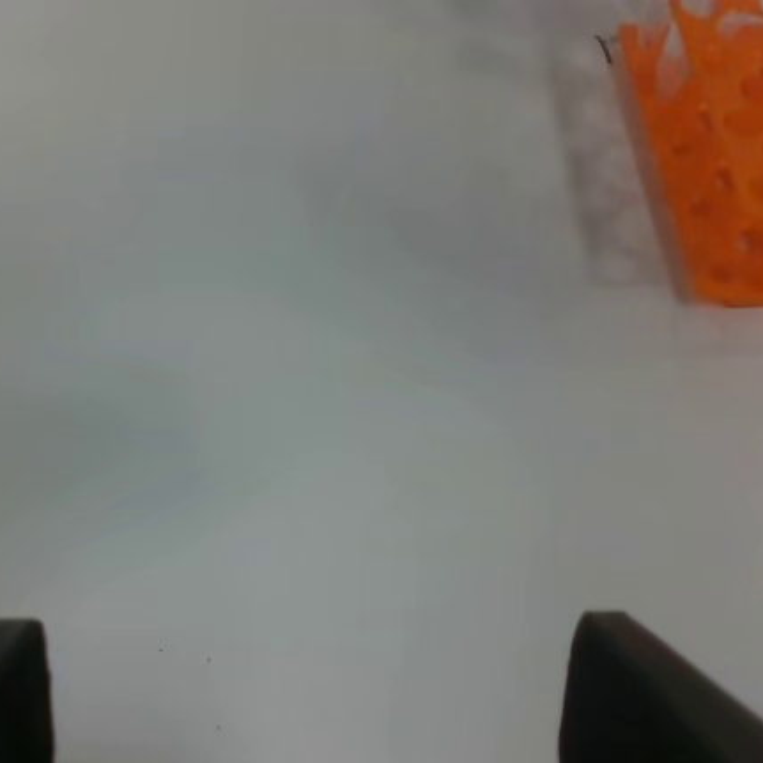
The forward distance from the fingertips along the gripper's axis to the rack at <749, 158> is 321 mm.
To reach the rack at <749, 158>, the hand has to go right.
